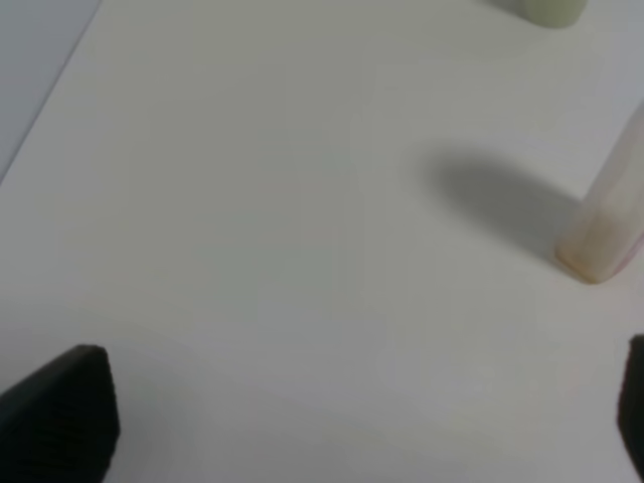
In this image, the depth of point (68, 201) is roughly 40.5 cm.
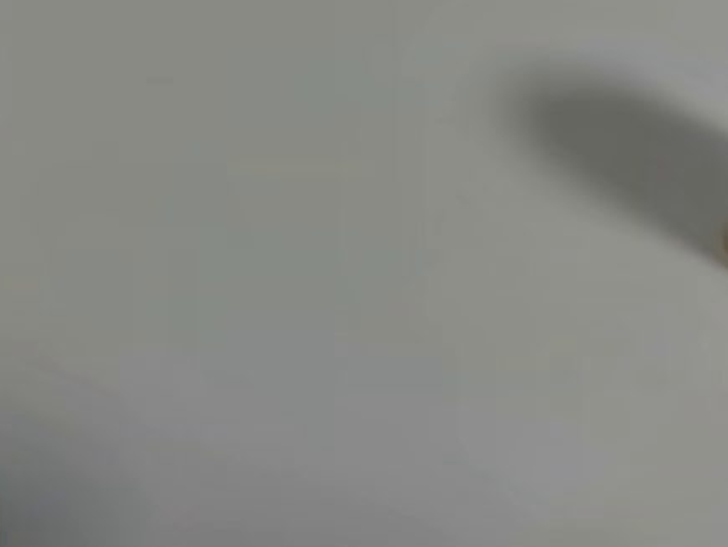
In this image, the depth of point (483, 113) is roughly 42.4 cm.
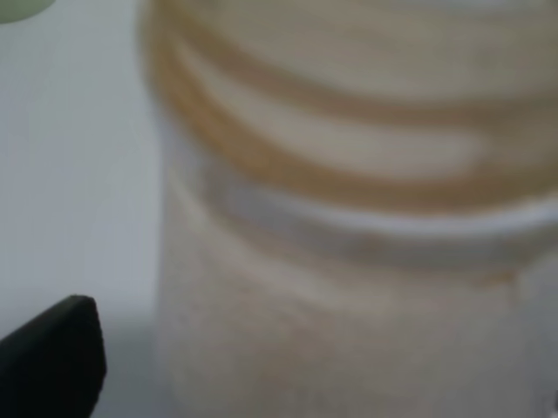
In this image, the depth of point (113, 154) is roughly 16.2 cm.
